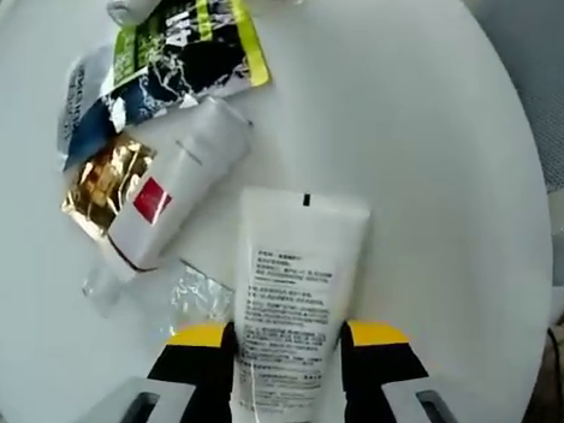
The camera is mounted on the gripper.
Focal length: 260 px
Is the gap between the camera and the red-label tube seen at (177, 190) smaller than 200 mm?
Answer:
yes
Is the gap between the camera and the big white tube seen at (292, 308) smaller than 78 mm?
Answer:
no
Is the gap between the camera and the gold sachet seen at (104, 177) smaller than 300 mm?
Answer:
yes
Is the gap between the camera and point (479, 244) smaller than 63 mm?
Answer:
no
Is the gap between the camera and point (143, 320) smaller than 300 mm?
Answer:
yes
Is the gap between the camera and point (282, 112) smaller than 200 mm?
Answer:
yes
